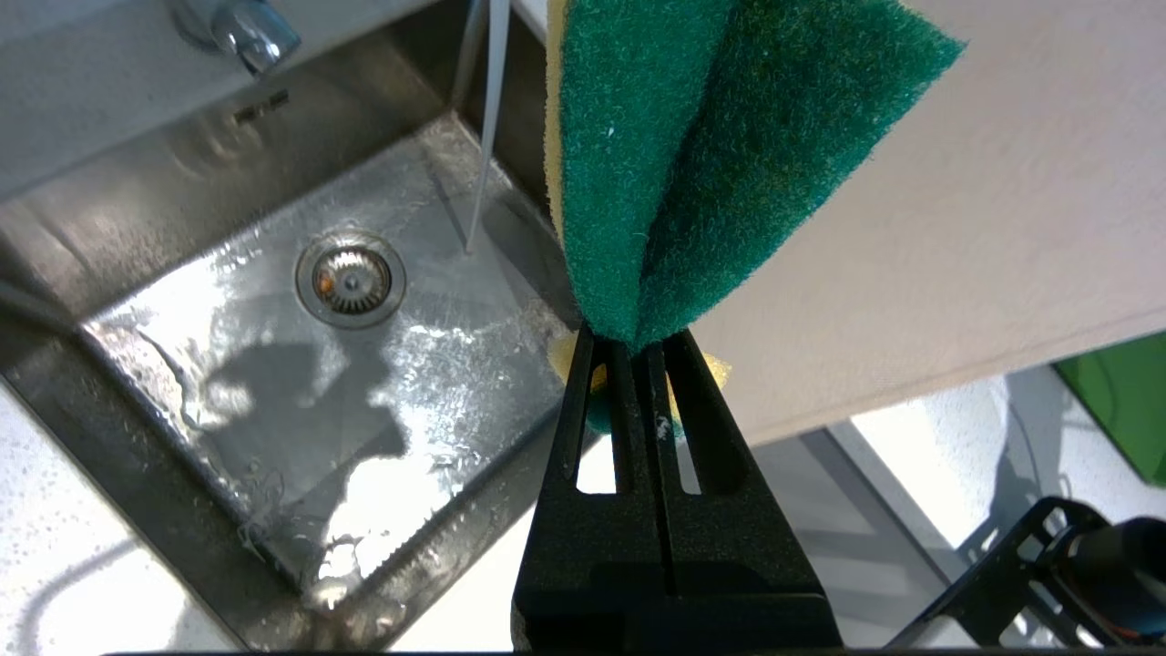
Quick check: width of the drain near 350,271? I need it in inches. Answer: about 4.4 inches
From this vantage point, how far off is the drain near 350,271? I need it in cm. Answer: about 65.7 centimeters
